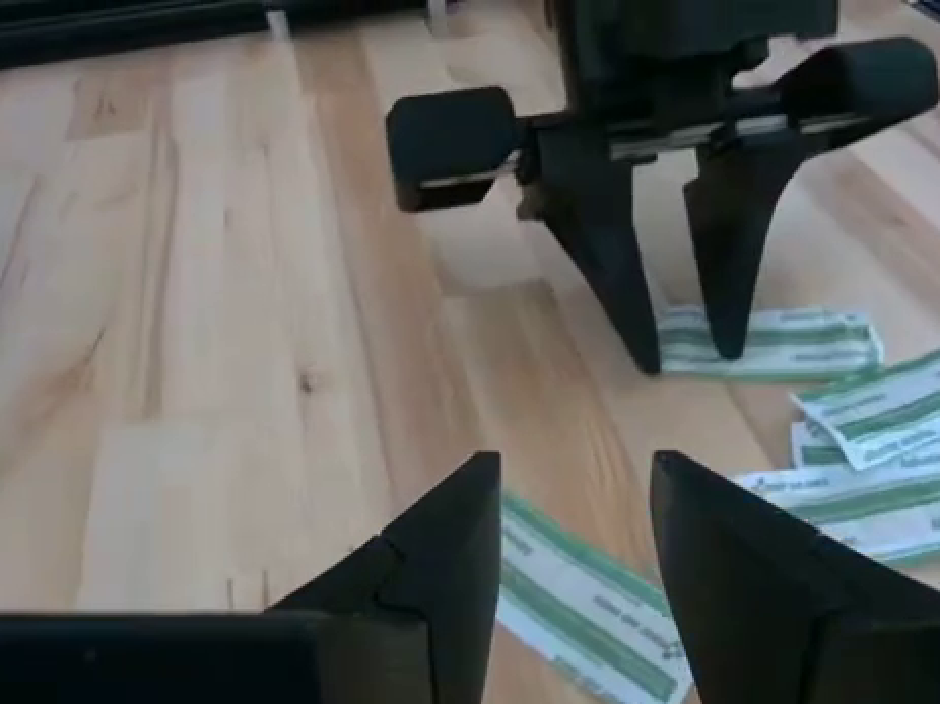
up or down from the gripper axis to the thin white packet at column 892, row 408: down
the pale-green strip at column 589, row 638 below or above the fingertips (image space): below
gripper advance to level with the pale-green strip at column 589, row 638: 0.05 m
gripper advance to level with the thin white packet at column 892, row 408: 0.11 m
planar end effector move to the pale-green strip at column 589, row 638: right by 0.01 m, down by 0.08 m
